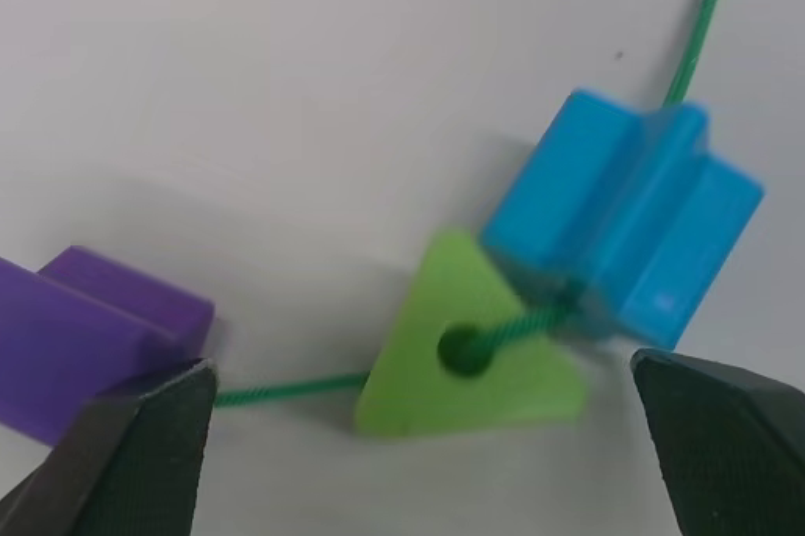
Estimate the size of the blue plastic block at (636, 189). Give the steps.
Actual size: about 3.3 cm
Opposite edges: (572, 299), (686, 105)
Apparent size = sqrt((686 - 572)^2 + (299 - 105)^2) = 225 px
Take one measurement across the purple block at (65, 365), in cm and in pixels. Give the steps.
Actual size: about 3.4 cm
Opposite edges: (35, 438), (109, 261)
Apparent size = sqrt((109 - 35)^2 + (438 - 261)^2) = 192 px
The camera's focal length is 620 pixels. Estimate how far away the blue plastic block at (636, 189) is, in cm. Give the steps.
Distance = focal length * actual size / apparent size = 620 * 3.3 / 225 = 9.1 cm
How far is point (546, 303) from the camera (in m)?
0.104
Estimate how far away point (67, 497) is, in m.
0.061
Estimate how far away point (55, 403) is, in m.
0.095
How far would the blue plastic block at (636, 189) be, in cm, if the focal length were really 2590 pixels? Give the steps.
Distance = focal length * actual size / apparent size = 2590 * 3.3 / 225 = 38.0 cm
